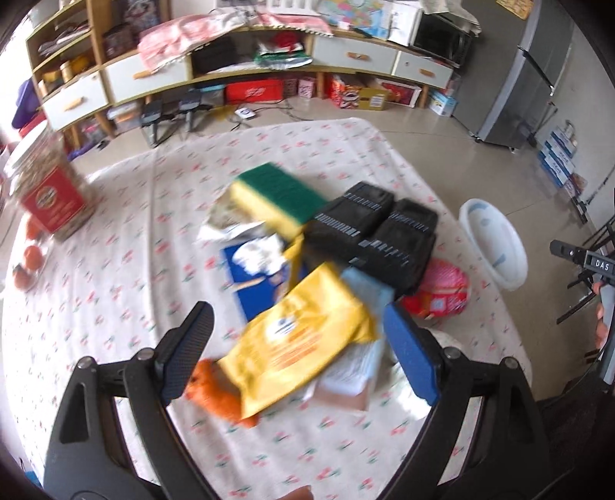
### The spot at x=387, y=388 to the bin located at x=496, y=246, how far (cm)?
41.1 cm

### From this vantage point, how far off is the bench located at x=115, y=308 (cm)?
18.3 cm

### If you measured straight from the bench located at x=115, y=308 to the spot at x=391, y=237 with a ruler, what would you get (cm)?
27.0 cm

